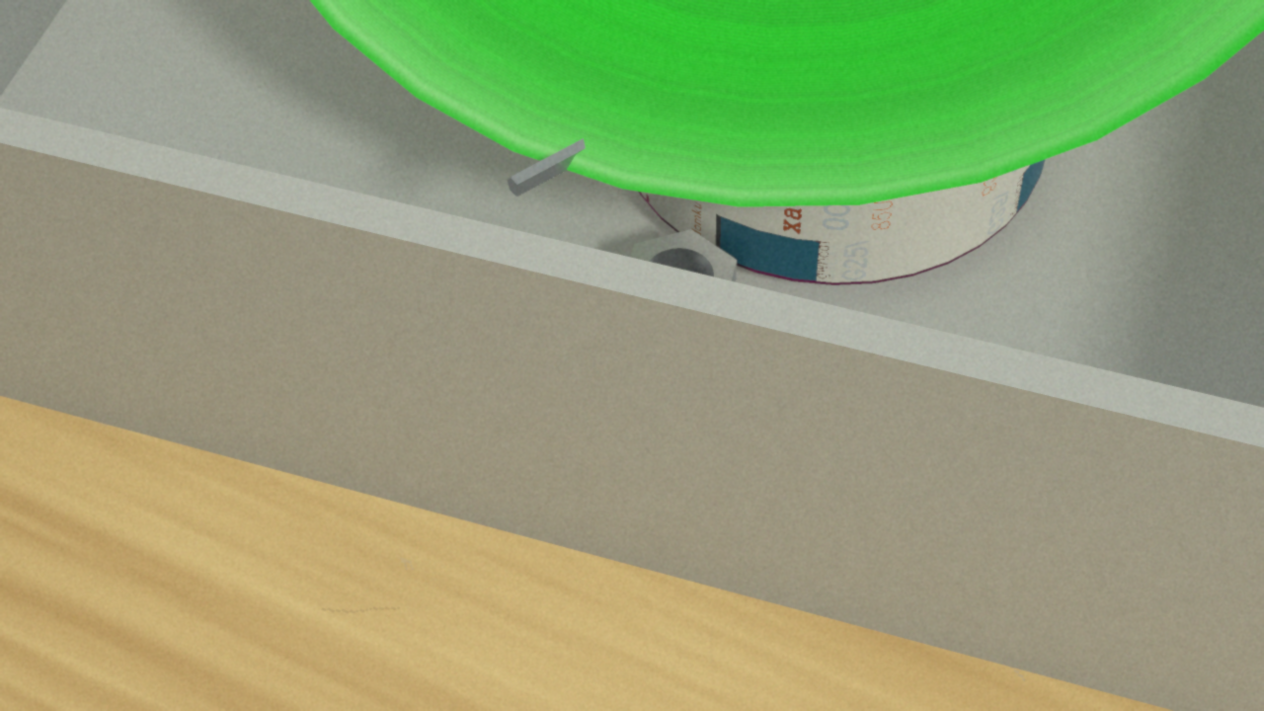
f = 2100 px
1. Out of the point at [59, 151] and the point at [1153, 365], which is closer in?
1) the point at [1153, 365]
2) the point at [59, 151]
2)
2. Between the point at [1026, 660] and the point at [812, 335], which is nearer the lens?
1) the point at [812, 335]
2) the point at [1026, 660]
1)
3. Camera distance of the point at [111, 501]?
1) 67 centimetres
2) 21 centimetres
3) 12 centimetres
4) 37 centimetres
4)
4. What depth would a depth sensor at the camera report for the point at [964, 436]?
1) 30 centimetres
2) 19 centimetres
1)
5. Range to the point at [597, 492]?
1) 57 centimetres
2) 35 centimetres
2)
